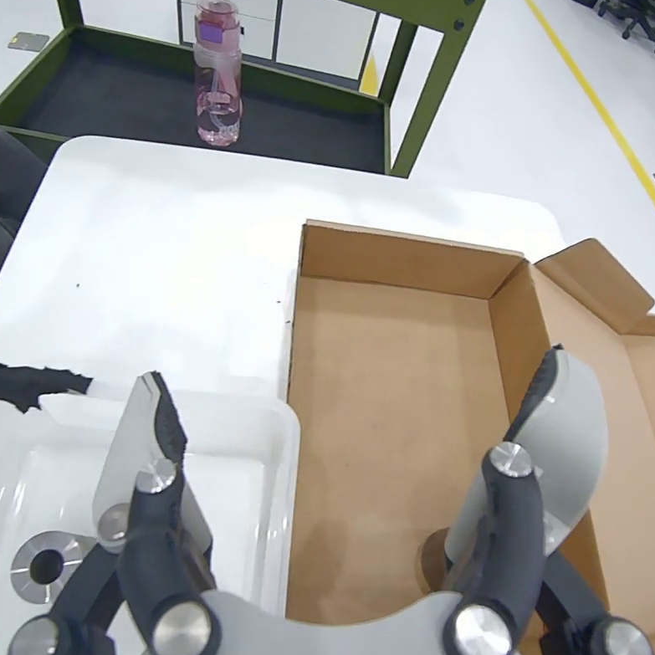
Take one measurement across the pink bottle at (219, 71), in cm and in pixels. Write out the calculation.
Real span ≈ 7.2 cm
Edges: (195, 71), (240, 71)
Apparent span = 240 − 195 = 45 px
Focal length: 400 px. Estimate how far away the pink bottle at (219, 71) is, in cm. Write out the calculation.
Depth = focal length × real span / apparent span = 400 × 7.2 / 45 = 64.0 cm
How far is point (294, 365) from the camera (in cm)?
35.3
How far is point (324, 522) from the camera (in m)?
0.300
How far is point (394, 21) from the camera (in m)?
2.158
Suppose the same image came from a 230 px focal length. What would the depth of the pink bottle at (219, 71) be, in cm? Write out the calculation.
Depth = focal length × real span / apparent span = 230 × 7.2 / 45 = 36.8 cm
